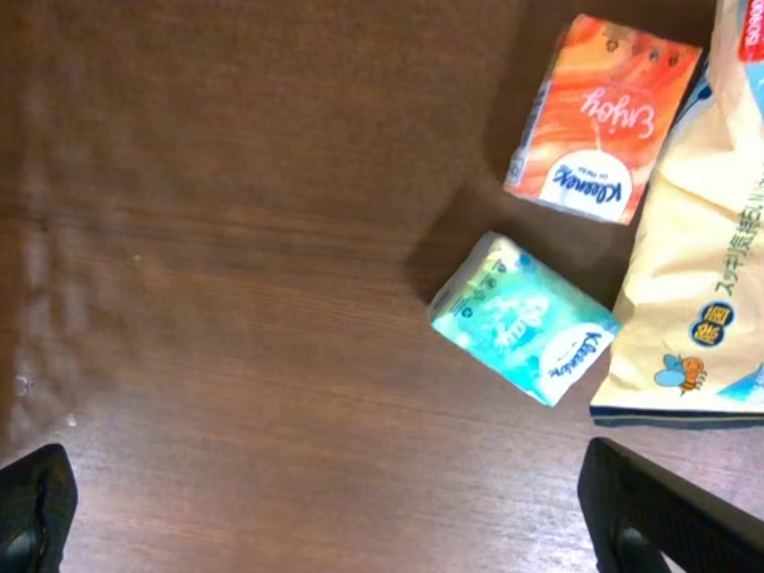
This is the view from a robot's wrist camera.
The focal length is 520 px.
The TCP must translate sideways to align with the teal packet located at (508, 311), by 8.1 centimetres right.
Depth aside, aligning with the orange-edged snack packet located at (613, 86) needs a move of 11.6 centimetres right and 5.4 centimetres up.
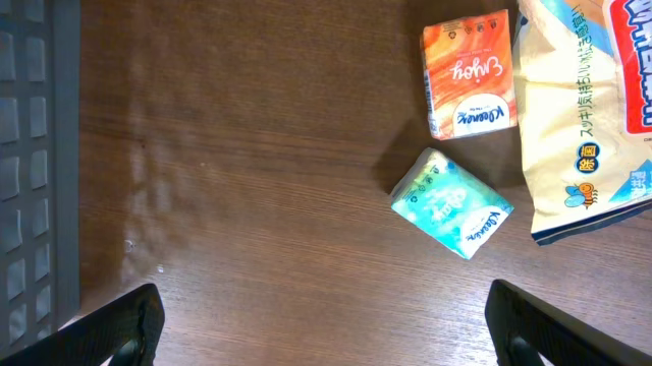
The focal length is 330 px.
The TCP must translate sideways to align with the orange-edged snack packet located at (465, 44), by 8.9 centimetres right.
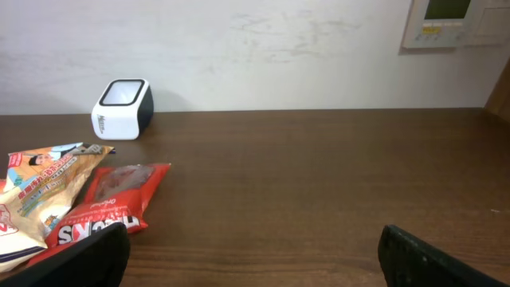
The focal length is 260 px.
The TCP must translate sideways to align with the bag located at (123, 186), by 17.2 centimetres left.
